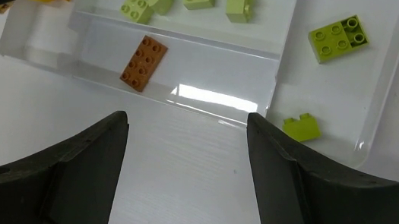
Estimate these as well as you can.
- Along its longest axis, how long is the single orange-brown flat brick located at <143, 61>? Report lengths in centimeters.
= 6.3
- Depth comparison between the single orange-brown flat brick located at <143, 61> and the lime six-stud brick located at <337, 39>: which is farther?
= single orange-brown flat brick
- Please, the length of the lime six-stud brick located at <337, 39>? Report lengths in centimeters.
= 5.0
